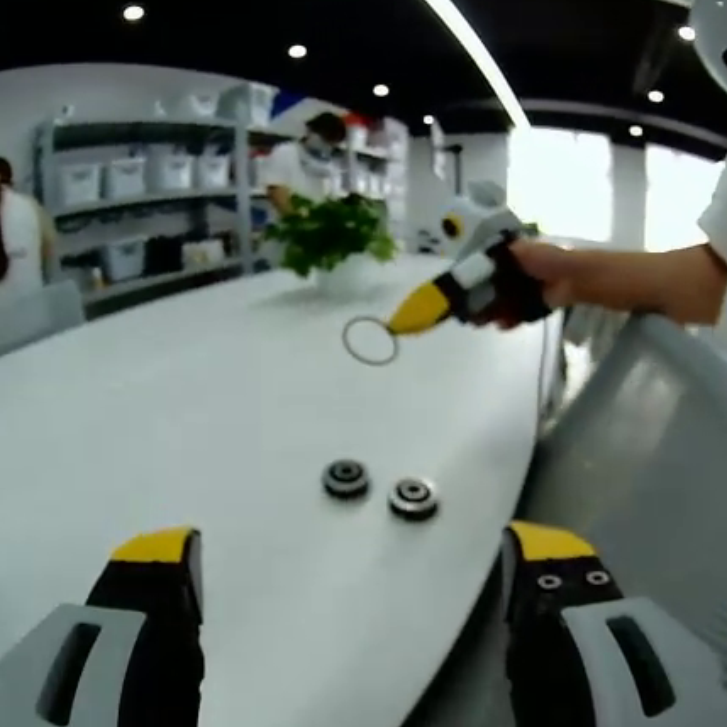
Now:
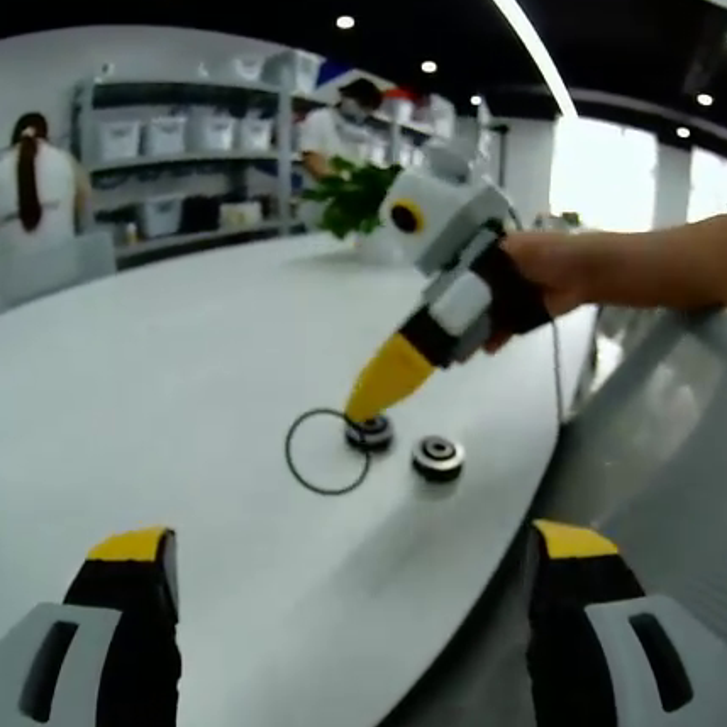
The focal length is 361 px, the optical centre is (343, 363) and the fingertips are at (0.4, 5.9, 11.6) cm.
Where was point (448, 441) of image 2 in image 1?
[421, 483]
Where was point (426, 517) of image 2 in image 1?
[407, 554]
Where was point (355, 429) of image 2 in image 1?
[332, 478]
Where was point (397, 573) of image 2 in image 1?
[385, 607]
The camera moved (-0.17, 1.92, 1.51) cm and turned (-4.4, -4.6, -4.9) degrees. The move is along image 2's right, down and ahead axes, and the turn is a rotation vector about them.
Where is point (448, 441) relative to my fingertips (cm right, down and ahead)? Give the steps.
In image 1: (421, 483)
Lens distortion: too large to triangulate
Depth ~ 28.1 cm
Right of the camera ~ 8.5 cm
Down from the camera ~ 6.4 cm
Offset = (right, down, depth) - fingertips = (8.5, 6.4, 28.1) - (0.4, 5.9, 11.6) = (8.1, 0.5, 16.5) cm
If I closed now, would that point be between the fingertips? no
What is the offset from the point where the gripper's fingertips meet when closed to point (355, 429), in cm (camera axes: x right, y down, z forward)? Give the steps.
In image 1: (332, 478)
Lens distortion: too large to triangulate
Depth ~ 29.7 cm
Right of the camera = (x - centre x) * depth / focal length = (355 - 343) * 29.7 / 361 = 1.0 cm
Down from the camera = (y - centre y) * depth / focal length = (429 - 363) * 29.7 / 361 = 5.4 cm
Offset = (right, down, depth) - fingertips = (1.0, 5.4, 29.7) - (0.4, 5.9, 11.6) = (0.6, -0.5, 18.1) cm
If I closed now, would that point be between the fingertips? no
